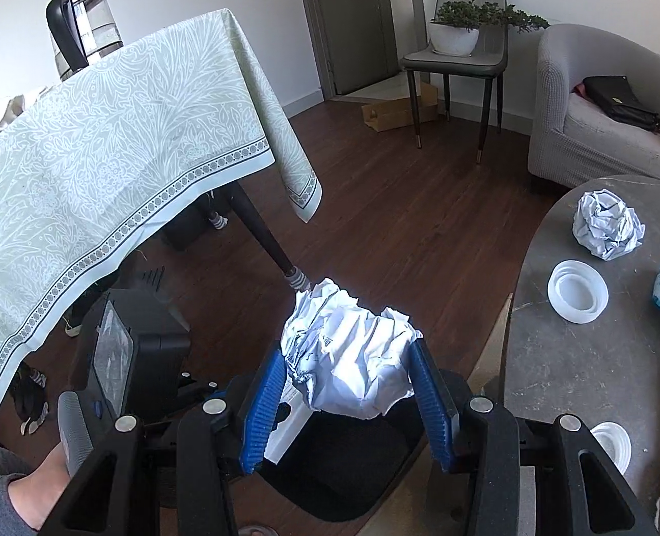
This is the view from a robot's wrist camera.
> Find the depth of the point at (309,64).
187.2 centimeters
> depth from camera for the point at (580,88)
77.9 centimeters
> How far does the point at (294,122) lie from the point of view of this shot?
186.9 centimeters
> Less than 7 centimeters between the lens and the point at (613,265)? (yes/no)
No
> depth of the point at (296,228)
108.9 centimeters
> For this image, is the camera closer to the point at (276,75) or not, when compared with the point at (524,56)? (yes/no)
No
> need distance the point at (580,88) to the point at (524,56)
36.4 centimeters
